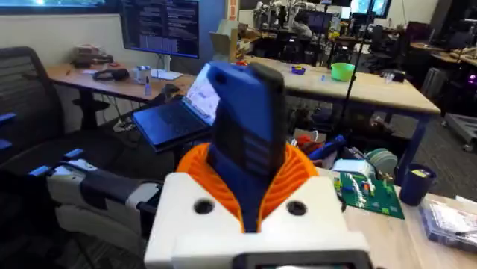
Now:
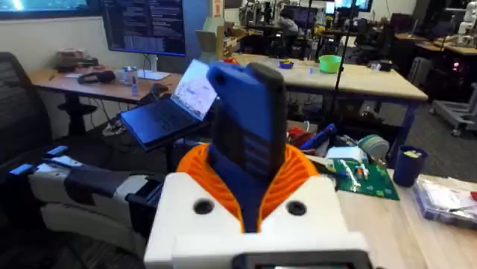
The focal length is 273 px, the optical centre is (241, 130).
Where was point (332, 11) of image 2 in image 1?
[347, 16]
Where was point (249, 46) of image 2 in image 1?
[262, 50]
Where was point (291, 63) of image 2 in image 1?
[303, 68]
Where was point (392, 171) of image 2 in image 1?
[399, 188]
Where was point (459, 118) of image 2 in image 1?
[471, 133]
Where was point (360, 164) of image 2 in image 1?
[367, 178]
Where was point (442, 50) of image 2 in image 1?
[458, 62]
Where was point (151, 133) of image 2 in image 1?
[162, 135]
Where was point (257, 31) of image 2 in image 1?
[270, 34]
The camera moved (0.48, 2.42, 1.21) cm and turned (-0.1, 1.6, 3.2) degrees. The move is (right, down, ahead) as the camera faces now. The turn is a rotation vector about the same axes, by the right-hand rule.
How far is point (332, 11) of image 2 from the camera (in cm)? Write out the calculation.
Match in image 1: (347, 16)
Lens distortion: small
Without the rotation = (347, 16) rotated by (0.1, -1.6, -3.2) degrees = (332, 11)
Disparity in x = 332 - 332 = 0 px, too small to triangulate
Estimated depth ≈ 440.4 cm
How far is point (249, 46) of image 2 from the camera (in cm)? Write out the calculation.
Match in image 1: (262, 50)
Lens distortion: small
Without the rotation = (262, 50) rotated by (0.1, -1.6, -3.2) degrees = (250, 49)
Disparity in y = 49 - 46 = 3 px, too small to triangulate
Estimated depth ≈ 399.2 cm
